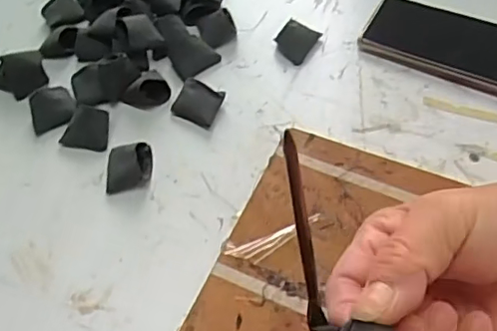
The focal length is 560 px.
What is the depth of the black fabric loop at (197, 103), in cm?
50.1
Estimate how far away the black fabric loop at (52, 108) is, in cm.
51.0
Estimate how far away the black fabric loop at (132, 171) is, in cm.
46.6
